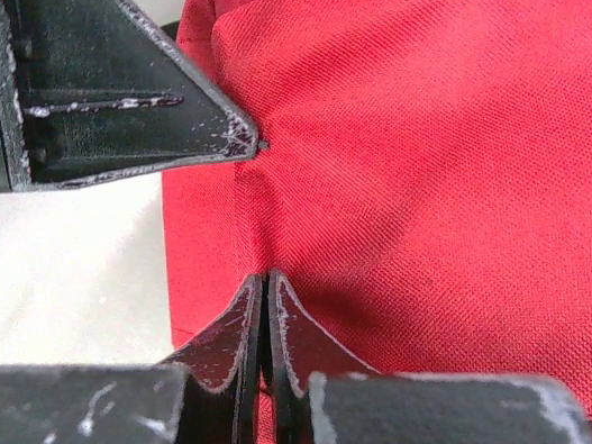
By how much does the camera's distance to point [146, 210] exceed its distance to point [92, 141]?
A: 15.6 inches B: 5.9 inches C: 3.6 inches D: 9.6 inches
B
Who is nearer to the camera, point [430, 323] or point [1, 264]?
A: point [430, 323] B: point [1, 264]
A
Compute the depth of point [52, 327] in camera coordinates.
A: 11.6 inches B: 7.7 inches
A
What's the length of the vector from point [99, 115] to point [92, 141]?
0.3 inches
